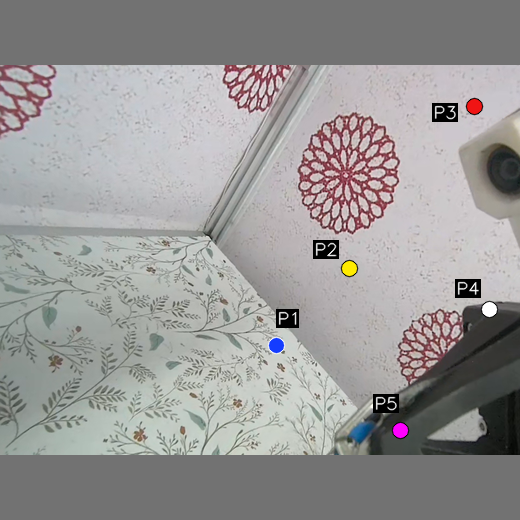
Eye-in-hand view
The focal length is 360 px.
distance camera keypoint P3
55.7 cm
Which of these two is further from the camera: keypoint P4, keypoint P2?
keypoint P2
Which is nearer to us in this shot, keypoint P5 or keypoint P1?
keypoint P5
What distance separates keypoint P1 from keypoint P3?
50.3 cm
